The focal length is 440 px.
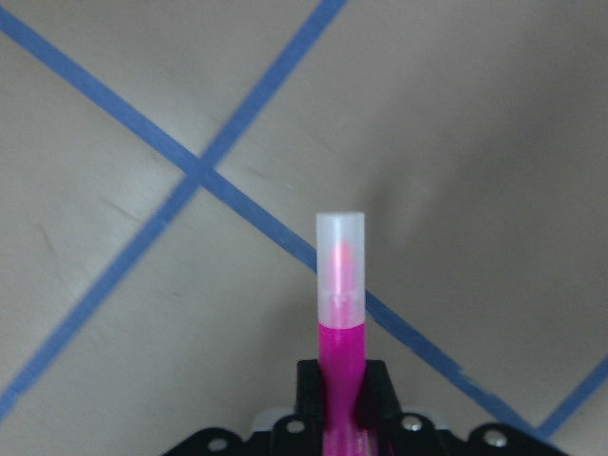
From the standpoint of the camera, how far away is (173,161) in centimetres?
22.0

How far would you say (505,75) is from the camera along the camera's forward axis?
0.710 ft

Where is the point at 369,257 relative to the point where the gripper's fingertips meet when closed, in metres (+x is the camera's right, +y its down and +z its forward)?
(0.020, -0.043, 0.068)

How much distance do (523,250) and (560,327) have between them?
0.048 m

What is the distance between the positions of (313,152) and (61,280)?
146 millimetres

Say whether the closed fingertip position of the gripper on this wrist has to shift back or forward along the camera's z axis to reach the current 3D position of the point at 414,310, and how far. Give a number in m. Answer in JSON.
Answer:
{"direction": "forward", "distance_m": 0.072}

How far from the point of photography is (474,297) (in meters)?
0.232

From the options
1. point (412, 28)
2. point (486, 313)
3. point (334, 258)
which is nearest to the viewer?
point (334, 258)

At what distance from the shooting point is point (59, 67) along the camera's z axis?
8.40 inches

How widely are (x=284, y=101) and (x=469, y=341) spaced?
15.8cm

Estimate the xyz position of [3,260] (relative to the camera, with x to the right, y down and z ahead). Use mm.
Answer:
(-156, 16, 226)

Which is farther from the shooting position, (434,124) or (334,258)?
(434,124)

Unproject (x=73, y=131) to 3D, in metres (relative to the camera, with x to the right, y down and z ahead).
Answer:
(-0.115, -0.049, 0.217)

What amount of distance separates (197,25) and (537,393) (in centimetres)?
26.1

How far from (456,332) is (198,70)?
0.617ft

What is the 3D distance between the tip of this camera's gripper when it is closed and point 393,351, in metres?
0.083

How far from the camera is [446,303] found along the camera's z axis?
0.762 ft

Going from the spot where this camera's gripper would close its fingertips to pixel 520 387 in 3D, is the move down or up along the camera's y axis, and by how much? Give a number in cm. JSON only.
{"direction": "down", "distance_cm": 2.8}

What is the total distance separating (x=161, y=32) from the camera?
0.212 meters

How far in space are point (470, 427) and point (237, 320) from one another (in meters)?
0.141

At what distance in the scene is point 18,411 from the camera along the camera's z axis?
23.7 cm

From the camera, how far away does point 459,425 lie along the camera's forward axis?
9.52 inches

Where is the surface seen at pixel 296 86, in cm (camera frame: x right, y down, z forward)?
(-0.5, -7.0, 21.6)

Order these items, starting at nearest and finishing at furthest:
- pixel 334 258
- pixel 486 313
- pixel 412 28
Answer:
pixel 334 258, pixel 412 28, pixel 486 313

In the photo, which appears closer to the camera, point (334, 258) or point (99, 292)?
point (334, 258)

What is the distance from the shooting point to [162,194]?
222 millimetres

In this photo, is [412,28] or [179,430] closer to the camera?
[412,28]
